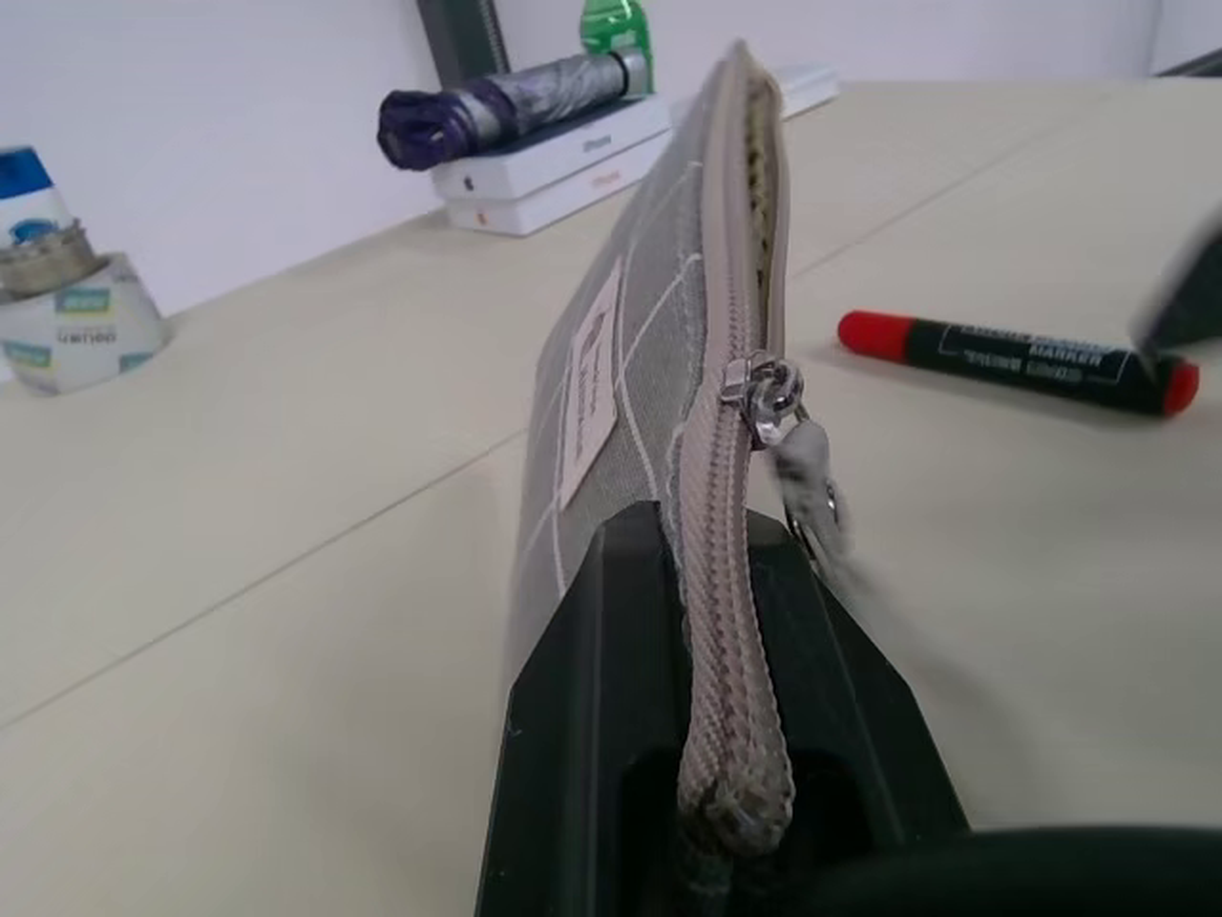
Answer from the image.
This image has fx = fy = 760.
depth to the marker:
233 millimetres
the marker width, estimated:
18 millimetres
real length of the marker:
117 millimetres
